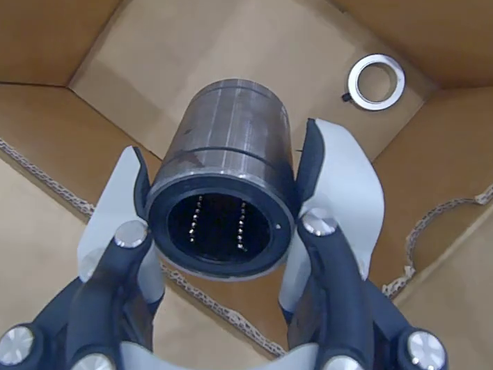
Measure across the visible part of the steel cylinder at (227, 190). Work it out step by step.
Physical size ≈ 7.8 cm
Opposite edges: (201, 277), (260, 85)
Size in pixels = √((260 − 201)² + (277 − 85)²) = 201 px
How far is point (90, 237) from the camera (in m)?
0.091
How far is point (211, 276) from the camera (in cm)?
11.2
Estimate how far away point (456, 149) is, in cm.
21.7
